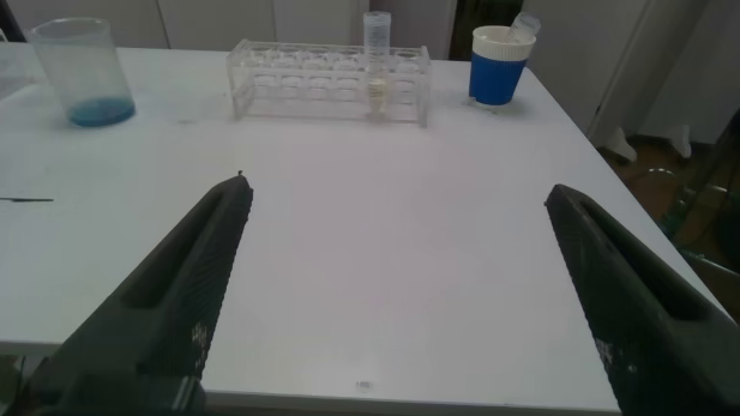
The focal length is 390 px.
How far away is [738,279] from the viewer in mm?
1075

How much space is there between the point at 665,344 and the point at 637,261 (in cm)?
2.2

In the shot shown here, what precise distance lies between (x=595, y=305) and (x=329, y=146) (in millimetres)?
372

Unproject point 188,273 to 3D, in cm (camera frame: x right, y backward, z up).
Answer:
(-3.8, -8.2, -1.4)

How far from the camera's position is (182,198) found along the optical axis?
0.360m

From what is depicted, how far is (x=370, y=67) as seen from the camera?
1.488ft

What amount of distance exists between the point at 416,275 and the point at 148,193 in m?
0.262

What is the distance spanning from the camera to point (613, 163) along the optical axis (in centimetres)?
166.4

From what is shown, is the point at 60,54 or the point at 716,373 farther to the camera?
the point at 60,54

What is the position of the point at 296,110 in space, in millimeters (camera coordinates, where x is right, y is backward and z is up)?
(-93, -495, 123)

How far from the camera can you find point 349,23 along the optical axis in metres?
1.064

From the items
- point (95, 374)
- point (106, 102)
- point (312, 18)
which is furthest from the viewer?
point (312, 18)

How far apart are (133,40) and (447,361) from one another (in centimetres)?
156.2

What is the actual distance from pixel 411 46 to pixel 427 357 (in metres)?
1.171

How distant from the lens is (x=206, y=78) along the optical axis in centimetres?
57.6

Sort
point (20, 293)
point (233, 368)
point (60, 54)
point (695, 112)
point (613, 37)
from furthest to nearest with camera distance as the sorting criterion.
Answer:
point (695, 112) > point (613, 37) > point (60, 54) > point (20, 293) > point (233, 368)

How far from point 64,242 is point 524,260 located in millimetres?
374

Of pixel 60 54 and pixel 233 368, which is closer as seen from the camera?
pixel 233 368

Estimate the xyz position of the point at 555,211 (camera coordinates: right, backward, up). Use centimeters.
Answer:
(5.4, -11.4, -0.1)

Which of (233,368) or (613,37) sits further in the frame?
(613,37)

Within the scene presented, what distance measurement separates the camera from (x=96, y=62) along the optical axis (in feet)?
1.377

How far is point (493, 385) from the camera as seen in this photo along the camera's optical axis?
0.765ft

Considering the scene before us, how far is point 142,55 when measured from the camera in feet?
2.089
